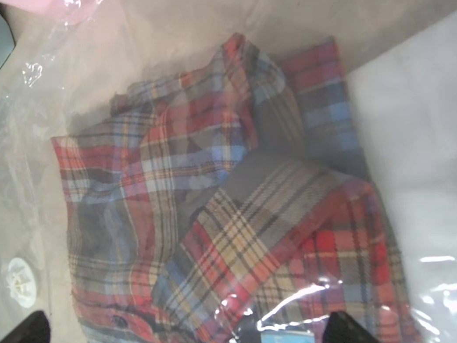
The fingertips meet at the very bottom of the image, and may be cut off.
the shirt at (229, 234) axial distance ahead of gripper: 64 mm
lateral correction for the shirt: right
